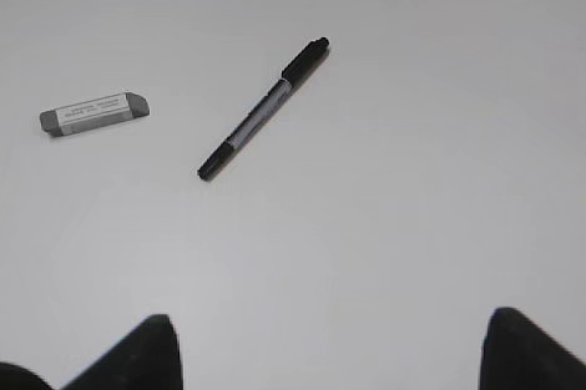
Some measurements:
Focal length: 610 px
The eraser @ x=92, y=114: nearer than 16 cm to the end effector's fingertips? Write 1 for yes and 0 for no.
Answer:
0
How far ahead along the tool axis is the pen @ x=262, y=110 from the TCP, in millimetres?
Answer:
~297 mm
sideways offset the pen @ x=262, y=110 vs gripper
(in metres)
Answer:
Left 0.04 m
